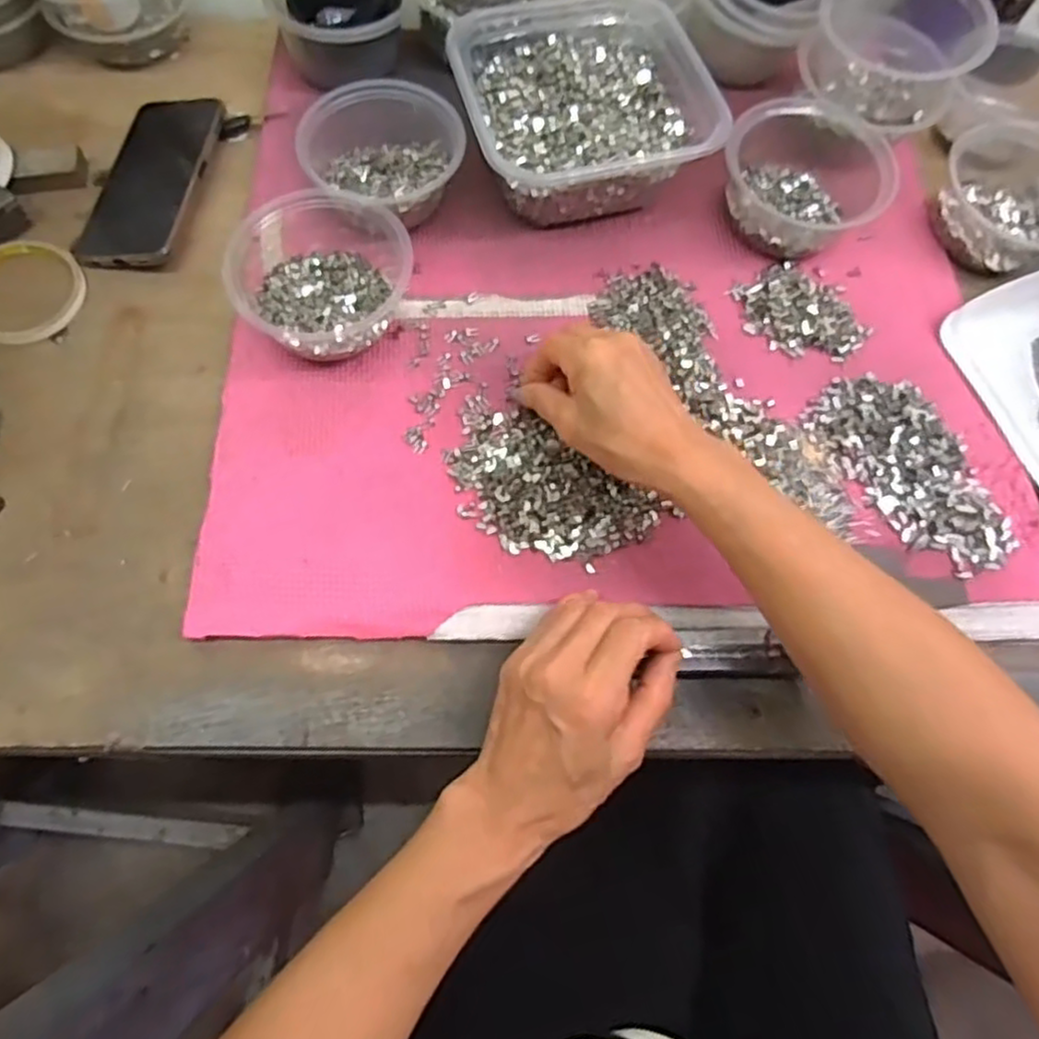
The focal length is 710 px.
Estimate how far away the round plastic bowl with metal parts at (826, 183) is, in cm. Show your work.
Edges: (726, 179), (899, 177)
Actual size ~ 12.7 cm
Size in pixels = sqrt((899 - 726)**2 + (179 - 177)**2) = 173 px
Distance = focal length * actual size / size in pixels = 710 * 12.7 / 173 = 52.1 cm
